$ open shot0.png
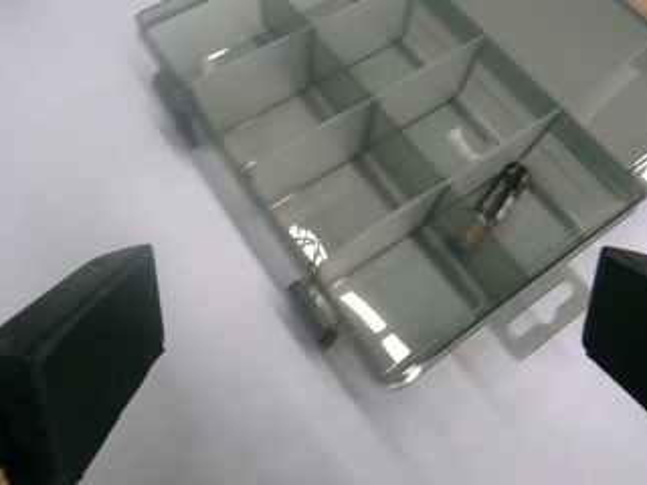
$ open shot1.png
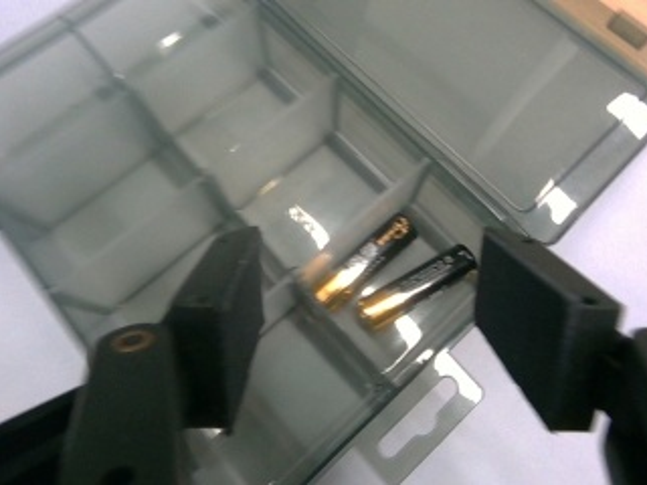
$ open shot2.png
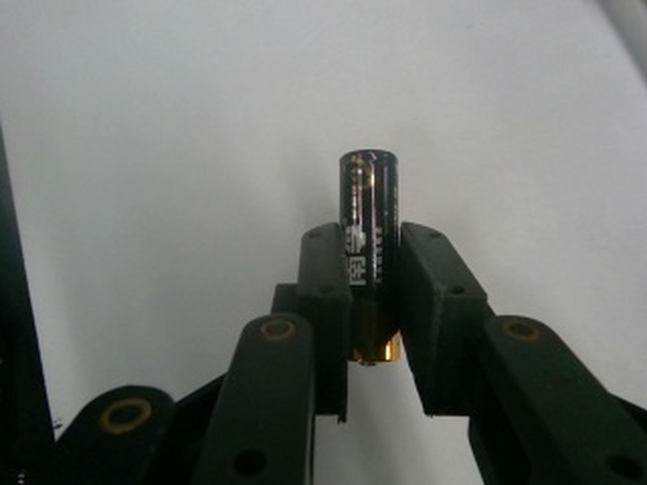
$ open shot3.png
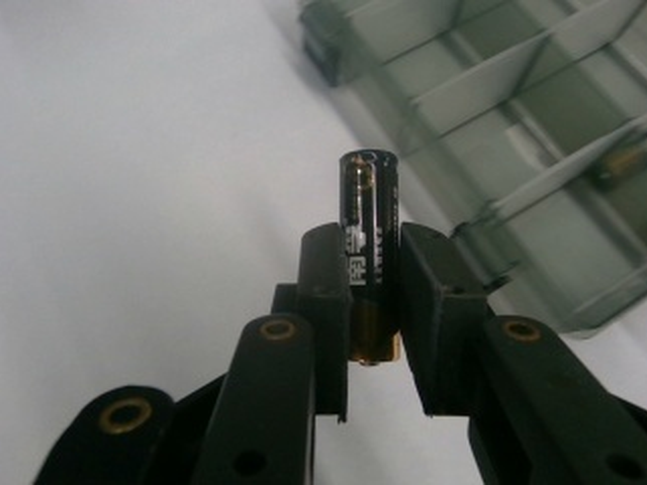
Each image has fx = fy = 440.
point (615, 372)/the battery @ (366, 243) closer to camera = the battery @ (366, 243)
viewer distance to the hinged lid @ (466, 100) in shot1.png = 207 millimeters
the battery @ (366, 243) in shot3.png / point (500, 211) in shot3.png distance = 78 millimeters
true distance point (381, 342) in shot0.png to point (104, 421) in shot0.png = 134 millimeters
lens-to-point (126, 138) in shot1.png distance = 181 millimeters
